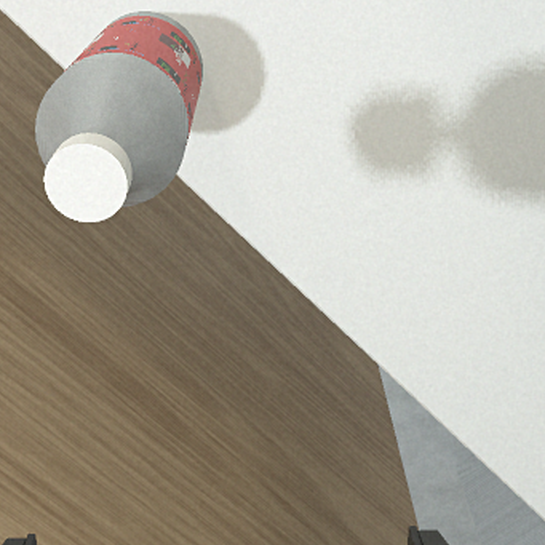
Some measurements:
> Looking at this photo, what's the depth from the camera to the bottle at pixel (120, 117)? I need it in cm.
31.1
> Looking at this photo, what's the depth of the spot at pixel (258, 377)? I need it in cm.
95.5
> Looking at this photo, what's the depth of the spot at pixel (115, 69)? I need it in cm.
32.5
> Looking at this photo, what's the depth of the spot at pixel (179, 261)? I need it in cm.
100.3
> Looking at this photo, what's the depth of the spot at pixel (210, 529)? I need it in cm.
68.0
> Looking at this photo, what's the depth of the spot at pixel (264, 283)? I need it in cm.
119.2
